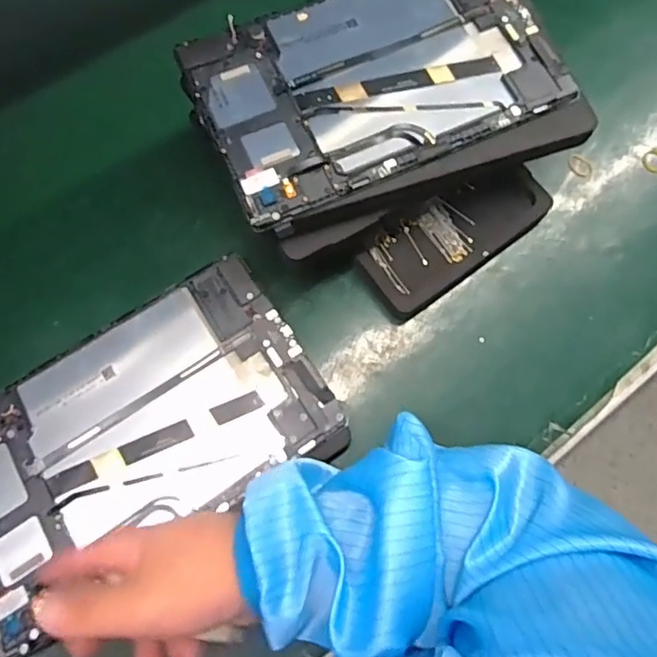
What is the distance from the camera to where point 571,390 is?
1.329ft

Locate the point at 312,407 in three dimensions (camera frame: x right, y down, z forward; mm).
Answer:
(-10, 49, 382)

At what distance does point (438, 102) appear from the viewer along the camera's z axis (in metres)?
0.356

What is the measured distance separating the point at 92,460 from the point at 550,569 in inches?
10.99

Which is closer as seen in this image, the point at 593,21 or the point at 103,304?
the point at 103,304

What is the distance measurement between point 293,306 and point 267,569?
7.74 inches

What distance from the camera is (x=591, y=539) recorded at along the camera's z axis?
0.838 ft

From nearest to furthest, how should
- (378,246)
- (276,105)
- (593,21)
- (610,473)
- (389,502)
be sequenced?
(389,502)
(276,105)
(378,246)
(593,21)
(610,473)

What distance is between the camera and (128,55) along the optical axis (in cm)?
48.8

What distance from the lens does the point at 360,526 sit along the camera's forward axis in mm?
290

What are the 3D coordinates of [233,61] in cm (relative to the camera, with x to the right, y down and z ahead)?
(-6.5, -18.6, 36.0)

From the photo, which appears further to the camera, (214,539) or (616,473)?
(616,473)

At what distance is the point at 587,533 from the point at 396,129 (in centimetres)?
25.0

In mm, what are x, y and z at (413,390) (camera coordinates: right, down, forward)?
(63, 41, 413)

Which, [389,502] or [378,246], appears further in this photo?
[378,246]

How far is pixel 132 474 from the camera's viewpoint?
374 millimetres

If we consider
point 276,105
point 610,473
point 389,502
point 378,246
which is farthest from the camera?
point 610,473

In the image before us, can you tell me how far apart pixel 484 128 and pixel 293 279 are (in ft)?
0.593

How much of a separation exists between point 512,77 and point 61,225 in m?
0.377

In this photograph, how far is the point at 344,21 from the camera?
369 mm

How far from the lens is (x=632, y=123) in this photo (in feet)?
1.502

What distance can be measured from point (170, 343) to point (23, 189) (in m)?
0.215

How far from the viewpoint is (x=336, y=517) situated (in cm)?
29.6
